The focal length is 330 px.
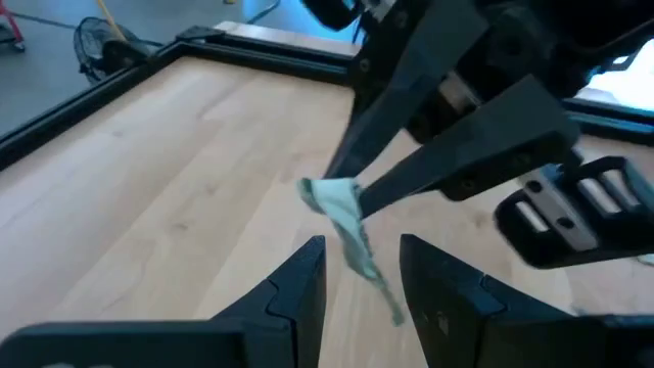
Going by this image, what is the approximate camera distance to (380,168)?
1.240ft

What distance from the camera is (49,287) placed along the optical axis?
244 millimetres

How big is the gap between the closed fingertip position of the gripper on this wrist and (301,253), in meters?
0.025

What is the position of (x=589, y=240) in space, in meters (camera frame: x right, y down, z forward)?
(0.105, 0.021, 0.133)

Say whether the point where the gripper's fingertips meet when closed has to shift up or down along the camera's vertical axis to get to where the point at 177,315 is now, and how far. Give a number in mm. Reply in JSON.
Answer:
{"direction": "down", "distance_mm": 73}

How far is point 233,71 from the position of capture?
0.527m

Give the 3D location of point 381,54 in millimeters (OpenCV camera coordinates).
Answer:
(21, -54, 133)

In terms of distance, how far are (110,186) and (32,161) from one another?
100mm

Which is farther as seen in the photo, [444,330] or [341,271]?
[341,271]

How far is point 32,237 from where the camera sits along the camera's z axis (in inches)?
10.77

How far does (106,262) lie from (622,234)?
32.4cm

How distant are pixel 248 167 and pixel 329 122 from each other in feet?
0.443

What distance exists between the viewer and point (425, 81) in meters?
0.112

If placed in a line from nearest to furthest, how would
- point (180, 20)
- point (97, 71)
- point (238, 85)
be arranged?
1. point (238, 85)
2. point (97, 71)
3. point (180, 20)

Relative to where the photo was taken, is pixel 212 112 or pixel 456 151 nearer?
pixel 456 151

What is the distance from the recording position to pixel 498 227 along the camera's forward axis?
16.2 cm

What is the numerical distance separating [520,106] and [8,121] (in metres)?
2.550

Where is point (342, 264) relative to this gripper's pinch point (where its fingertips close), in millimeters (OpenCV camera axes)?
(1, 45, 169)

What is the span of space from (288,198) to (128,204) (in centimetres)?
15.0

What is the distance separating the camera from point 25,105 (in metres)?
1.946

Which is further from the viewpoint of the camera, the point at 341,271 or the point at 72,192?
the point at 72,192

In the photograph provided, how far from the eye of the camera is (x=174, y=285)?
25.3cm

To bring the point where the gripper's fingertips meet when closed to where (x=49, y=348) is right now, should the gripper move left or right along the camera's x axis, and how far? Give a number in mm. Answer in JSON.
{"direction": "left", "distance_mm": 41}

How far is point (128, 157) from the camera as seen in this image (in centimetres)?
35.6

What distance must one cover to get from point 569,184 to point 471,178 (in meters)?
0.042

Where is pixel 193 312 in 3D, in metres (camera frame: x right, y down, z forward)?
(-0.099, 0.090, 0.239)

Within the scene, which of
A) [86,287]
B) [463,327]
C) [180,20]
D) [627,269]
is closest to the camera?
[463,327]
